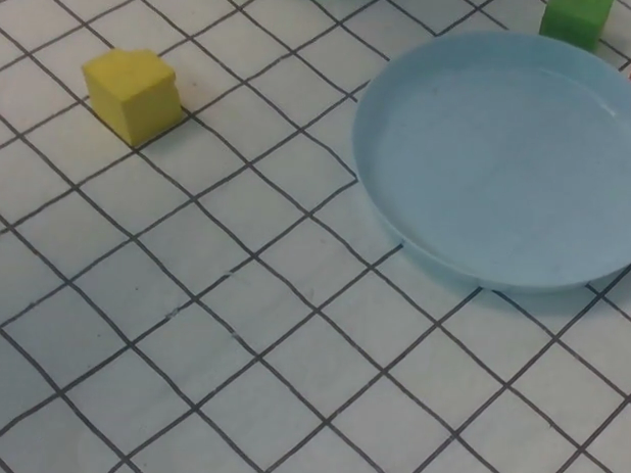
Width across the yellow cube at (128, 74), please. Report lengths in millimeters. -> Approx. 51 millimeters.
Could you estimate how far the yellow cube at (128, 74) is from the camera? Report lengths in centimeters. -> Approx. 50.2 centimeters.
